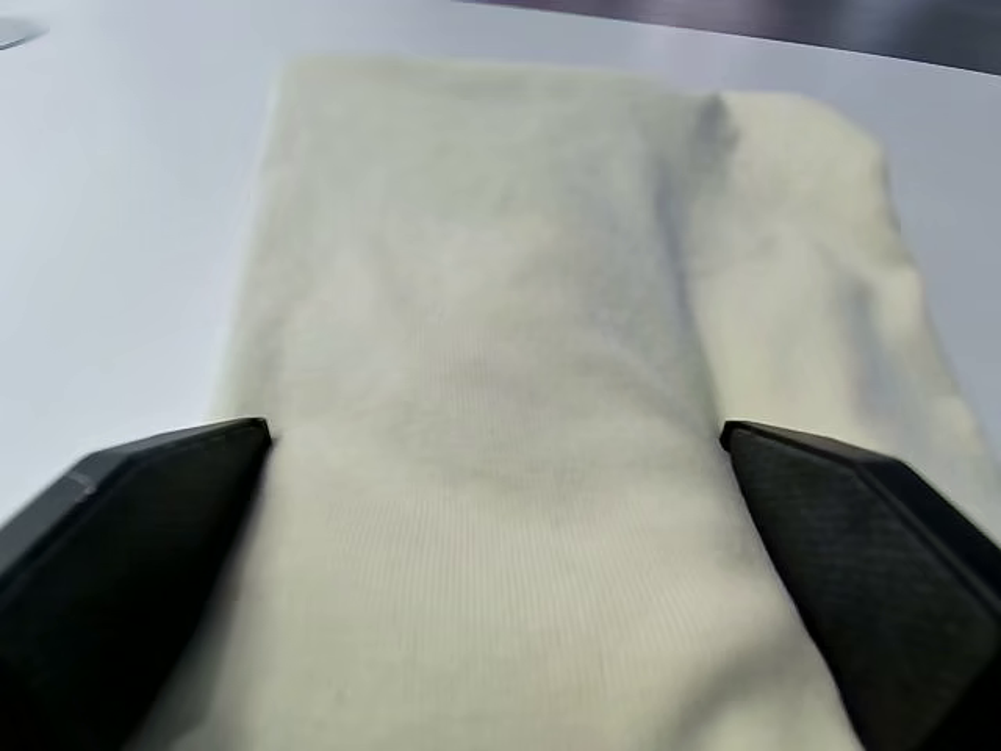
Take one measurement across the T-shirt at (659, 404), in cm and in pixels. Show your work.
Physical size ≈ 17.6 cm
Edge pixels: (230, 404), (965, 404)
Size in the image = 965 − 230 = 735 px
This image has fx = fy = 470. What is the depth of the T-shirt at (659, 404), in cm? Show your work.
Distance from the camera = focal length × physical size ÷ size in the image = 470 × 17.6 ÷ 735 = 11.3 cm
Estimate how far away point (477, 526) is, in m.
0.08
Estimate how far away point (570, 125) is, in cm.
15.2
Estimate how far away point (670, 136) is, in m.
0.16
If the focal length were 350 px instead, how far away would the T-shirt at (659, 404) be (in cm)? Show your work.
Distance from the camera = focal length × physical size ÷ size in the image = 350 × 17.6 ÷ 735 = 8.4 cm
